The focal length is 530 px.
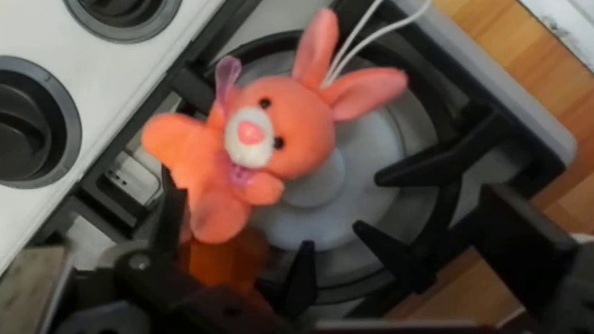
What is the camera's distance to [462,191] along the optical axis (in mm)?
211

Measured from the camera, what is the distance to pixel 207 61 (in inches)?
7.56

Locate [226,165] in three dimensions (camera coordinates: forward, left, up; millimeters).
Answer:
(166, 22, 1)

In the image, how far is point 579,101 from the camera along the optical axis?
8.51 inches

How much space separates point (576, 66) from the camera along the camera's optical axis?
0.21 metres

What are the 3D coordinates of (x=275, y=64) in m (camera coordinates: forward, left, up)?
(0.191, 0.008, 0.037)

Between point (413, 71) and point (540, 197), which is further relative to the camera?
point (540, 197)

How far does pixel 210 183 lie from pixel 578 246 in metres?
0.10

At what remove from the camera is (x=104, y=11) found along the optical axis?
18.1cm

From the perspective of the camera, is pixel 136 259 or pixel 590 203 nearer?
pixel 136 259

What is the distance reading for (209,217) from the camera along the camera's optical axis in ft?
0.54

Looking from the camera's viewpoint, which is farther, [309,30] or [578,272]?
[309,30]

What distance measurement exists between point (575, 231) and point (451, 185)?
7.1 centimetres

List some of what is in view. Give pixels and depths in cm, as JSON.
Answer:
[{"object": "burner", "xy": [358, 183], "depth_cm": 20.9}, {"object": "coral-pink bunny", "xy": [285, 125], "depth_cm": 16.0}]

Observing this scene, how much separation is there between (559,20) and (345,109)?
0.312ft

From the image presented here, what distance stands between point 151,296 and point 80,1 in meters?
0.13

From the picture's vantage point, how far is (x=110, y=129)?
212mm

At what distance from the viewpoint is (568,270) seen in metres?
0.12
